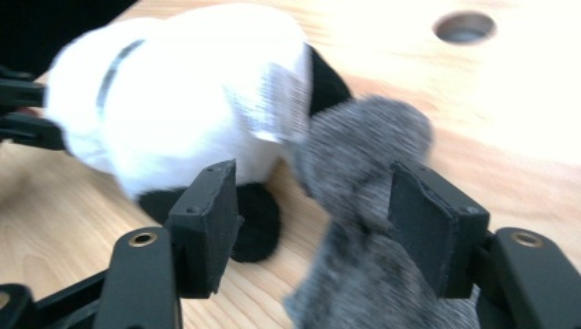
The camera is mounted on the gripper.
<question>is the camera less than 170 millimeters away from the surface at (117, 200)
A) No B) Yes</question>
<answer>A</answer>
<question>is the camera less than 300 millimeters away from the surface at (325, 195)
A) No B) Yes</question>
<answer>B</answer>
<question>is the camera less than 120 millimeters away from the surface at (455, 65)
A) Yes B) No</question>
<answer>B</answer>
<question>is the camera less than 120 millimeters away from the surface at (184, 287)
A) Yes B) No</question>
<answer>A</answer>
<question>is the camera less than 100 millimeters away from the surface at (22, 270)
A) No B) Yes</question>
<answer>A</answer>
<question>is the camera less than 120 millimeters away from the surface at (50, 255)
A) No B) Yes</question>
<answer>A</answer>
